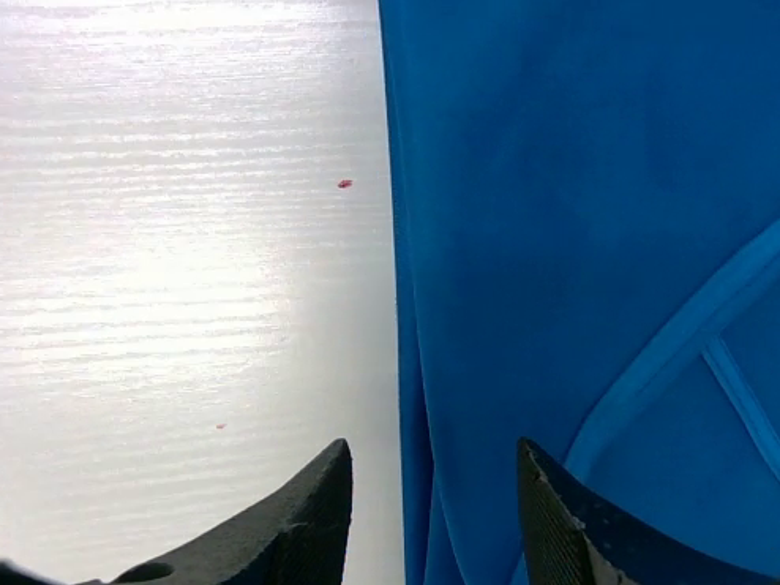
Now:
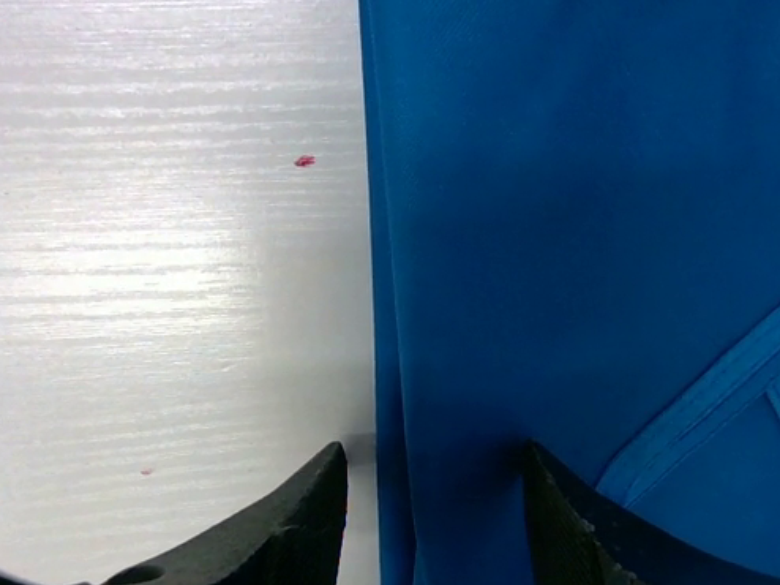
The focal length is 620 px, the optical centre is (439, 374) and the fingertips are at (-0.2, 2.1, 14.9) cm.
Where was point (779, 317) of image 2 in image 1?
[704, 292]
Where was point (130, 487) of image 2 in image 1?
[202, 441]
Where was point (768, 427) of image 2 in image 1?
[706, 381]
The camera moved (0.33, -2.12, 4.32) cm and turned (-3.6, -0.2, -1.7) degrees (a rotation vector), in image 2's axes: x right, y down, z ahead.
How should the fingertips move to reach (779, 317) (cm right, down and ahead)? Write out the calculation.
Same point in image 1: (704, 292)
Lens distortion: small
With the camera's turn undone = (704, 292) rotated by (3.6, 0.2, 1.7) degrees = (712, 260)
Shift in x = 712 - 779 = -67 px
Pixels from centre = 712 - 439 = 273 px
Depth = (focal length × move right - pixels from centre × move ahead) / shift = (620 × 0.33 - 273 × 4.32) / (-67) = (204.6 - 1179.36) / (-67) = -974.76 / (-67) = 14.5 cm
Right of the camera = (x - centre x) × depth / focal length = (779 - 439) × 14.5 / 620 = 8.0 cm
Down from the camera = (y - centre y) × depth / focal length = (317 - 374) × 14.5 / 620 = -1.3 cm
From the fingertips = (right, down, depth) - fingertips = (8.0, -1.3, 14.5) - (-0.2, 2.1, 14.9) = (8.2, -3.4, -0.4) cm
If I closed now, would that point be between the fingertips? no
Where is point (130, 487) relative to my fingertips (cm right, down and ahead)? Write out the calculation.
Same point in image 1: (202, 441)
Lens distortion: small
With the camera's turn undone = (202, 441) rotated by (3.6, 0.2, 1.7) degrees = (204, 395)
Shift in y = 395 - 487 = -92 px
Pixels from centre = 395 - 374 = 21 px
Depth = (focal length × move down - pixels from centre × move ahead) / shift = (620 × (-2.12) - 21 × 4.32) / (-92) = (-1314.4 - 90.72) / (-92) = -1405.12 / (-92) = 15.3 cm
Right of the camera = (x - centre x) × depth / focal length = (130 - 439) × 15.3 / 620 = -7.6 cm
Down from the camera = (y - centre y) × depth / focal length = (487 - 374) × 15.3 / 620 = 2.8 cm
From the fingertips = (right, down, depth) - fingertips = (-7.6, 2.8, 15.3) - (-0.2, 2.1, 14.9) = (-7.4, 0.7, 0.4) cm
If I closed now, would that point be between the fingertips? no
